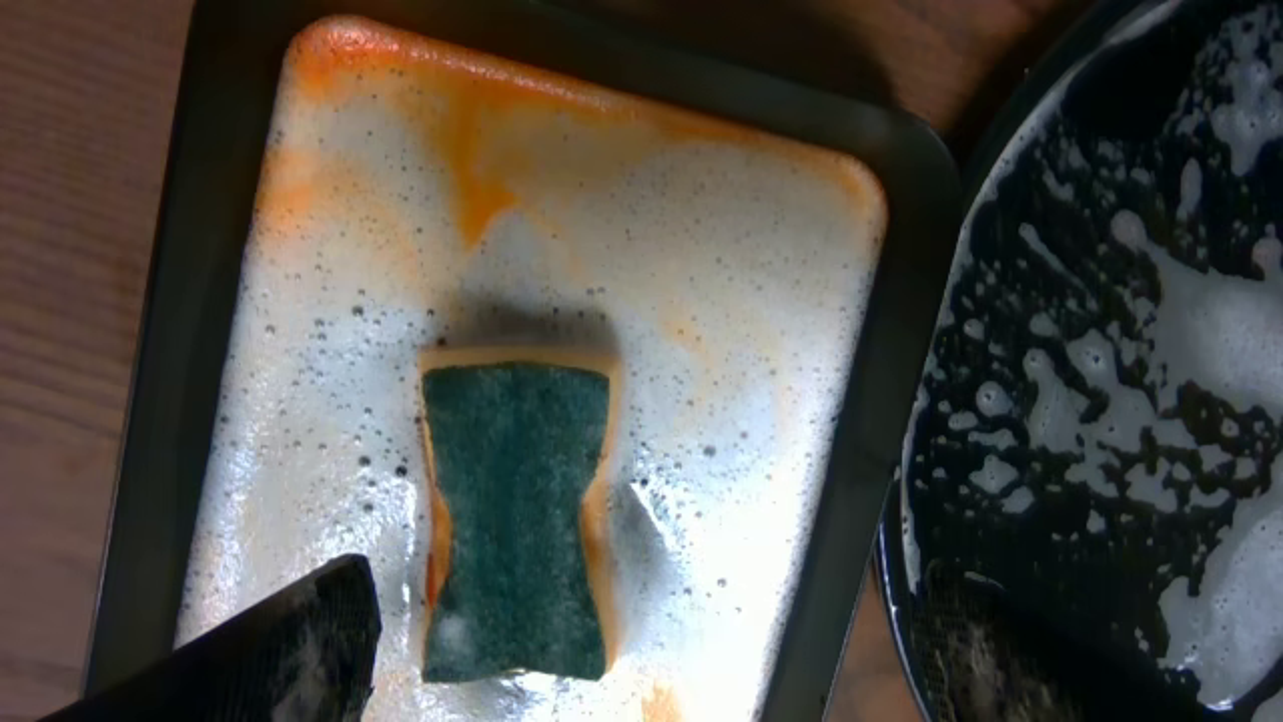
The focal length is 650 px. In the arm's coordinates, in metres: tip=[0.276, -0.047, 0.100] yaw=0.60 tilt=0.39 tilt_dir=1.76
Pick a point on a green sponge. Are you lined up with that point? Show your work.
Green sponge: at (516, 510)
Where the gripper would land: (595, 461)
Gap right in the picture ≈ -0.021 m
Gap up in the picture ≈ -0.013 m
Picture right, in the arm's axes = (cos(yaw), sin(yaw)) = (cos(0.60), sin(0.60)) = (0.825, 0.565)
Picture up, in the arm's axes = (-sin(yaw), cos(yaw)) = (-0.565, 0.825)
Move = gap right · picture right + gap up · picture up = -0.021 · (0.825, 0.565) + (-0.013) · (-0.565, 0.825) = (-0.010, -0.023) m
Target = tip + move = (0.276, -0.047) + (-0.010, -0.023) = (0.266, -0.070) m
Distance to move = √((-0.010)² + (-0.023)²) = 0.025 m
Lined up (within 0.02 m)? 0.025 ≥ 0.02, so no
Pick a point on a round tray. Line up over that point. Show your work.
Round tray: at (1125, 362)
Where the gripper would land: (595, 461)
Gap right in the picture ≈ 0.184 m
Gap up in the picture ≈ 0.022 m
Picture right, in the arm's axes = (cos(yaw), sin(yaw)) = (cos(0.60), sin(0.60)) = (0.825, 0.565)
Picture up, in the arm's axes = (-sin(yaw), cos(yaw)) = (-0.565, 0.825)
Move = gap right · picture right + gap up · picture up = 0.184 · (0.825, 0.565) + 0.022 · (-0.565, 0.825) = (0.139, 0.122) m
Target = tip + move = (0.276, -0.047) + (0.139, 0.122) = (0.415, 0.075) m
Distance to move = √(0.139² + 0.122²) = 0.185 m
Lined up before moving (within 0.02 m)? 0.185 ≥ 0.02, so no
